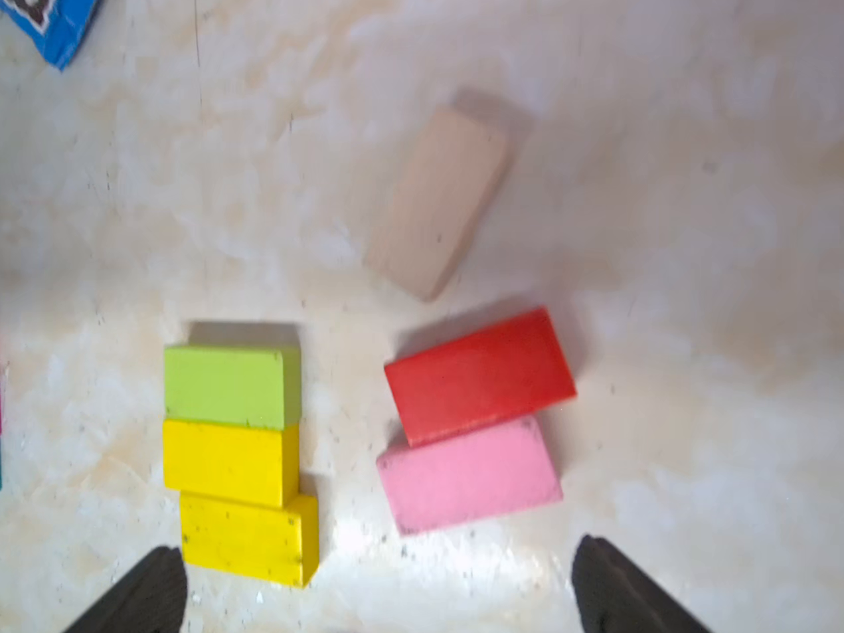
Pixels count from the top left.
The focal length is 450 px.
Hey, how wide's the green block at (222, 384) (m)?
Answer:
0.031 m
